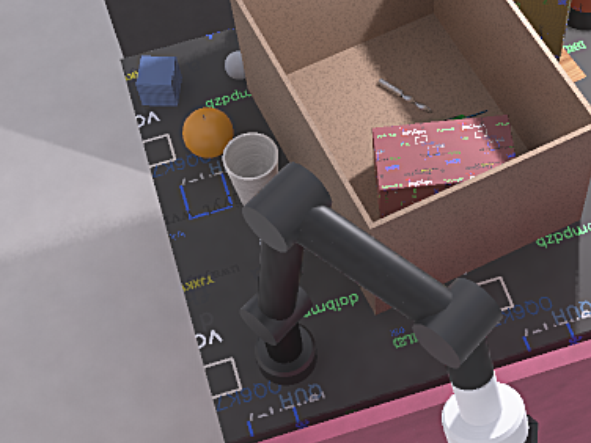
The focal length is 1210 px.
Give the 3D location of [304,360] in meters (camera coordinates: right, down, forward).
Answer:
(0.010, 0.169, 1.469)

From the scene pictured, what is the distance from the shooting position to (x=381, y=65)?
172.1 centimetres

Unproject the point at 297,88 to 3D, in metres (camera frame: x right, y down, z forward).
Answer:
(0.003, -0.187, 1.713)

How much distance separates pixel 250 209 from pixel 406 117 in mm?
619

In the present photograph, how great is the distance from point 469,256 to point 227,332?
319 mm

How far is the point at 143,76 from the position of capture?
1.687 m

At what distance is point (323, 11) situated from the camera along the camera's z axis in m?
1.649

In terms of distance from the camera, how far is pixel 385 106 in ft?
5.530

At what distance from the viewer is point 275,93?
60.38 inches

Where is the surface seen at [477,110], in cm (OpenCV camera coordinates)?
(25.0, -15.3, 166.9)

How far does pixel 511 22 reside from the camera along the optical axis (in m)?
1.500

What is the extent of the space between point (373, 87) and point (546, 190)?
0.347m

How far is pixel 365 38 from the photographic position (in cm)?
173.9

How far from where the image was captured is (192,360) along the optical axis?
2461 millimetres

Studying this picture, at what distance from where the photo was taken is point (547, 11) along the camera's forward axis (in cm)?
158.2
